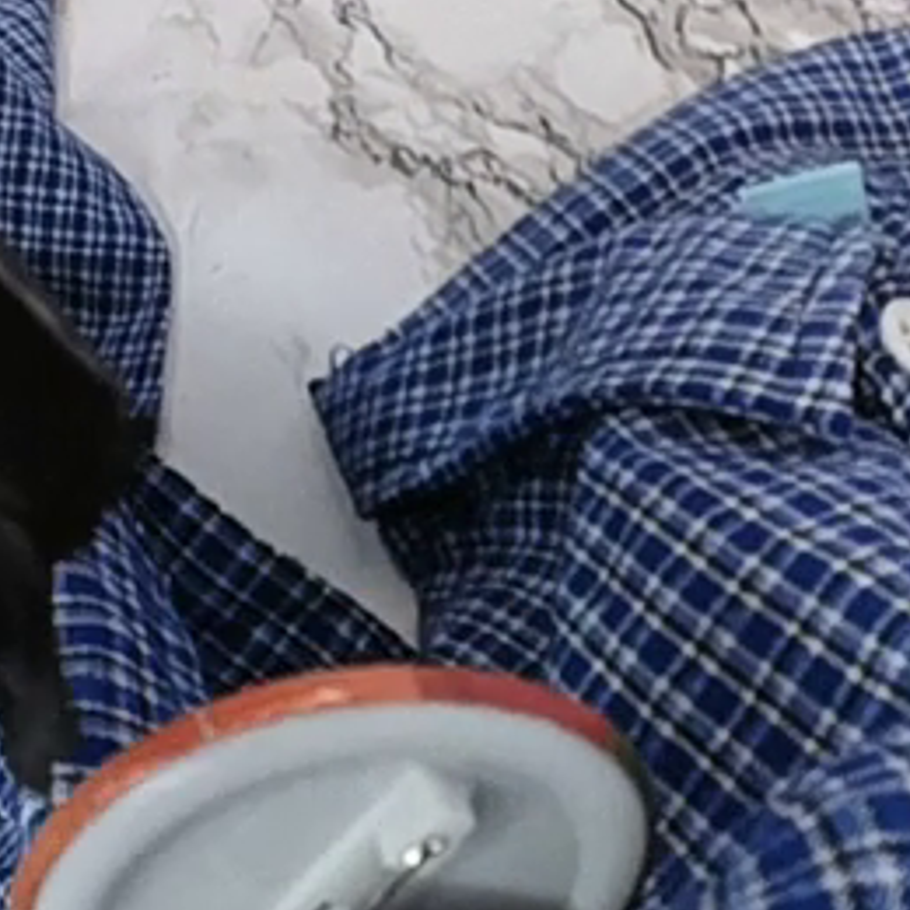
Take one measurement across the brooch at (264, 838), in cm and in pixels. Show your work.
Real size ≈ 3.8 cm
Edges: (17, 876), (640, 783)
Size in pixels = √((640 − 17)² + (876 − 783)²) = 630 px
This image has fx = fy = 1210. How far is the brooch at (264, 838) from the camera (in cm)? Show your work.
Distance = focal length × real size ÷ size in pixels = 1210 × 3.8 ÷ 630 = 7.3 cm
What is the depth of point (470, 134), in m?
0.26
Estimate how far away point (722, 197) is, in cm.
19.5
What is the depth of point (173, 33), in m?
0.30
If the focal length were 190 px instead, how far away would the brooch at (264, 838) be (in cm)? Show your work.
Distance = focal length × real size ÷ size in pixels = 190 × 3.8 ÷ 630 = 1.1 cm
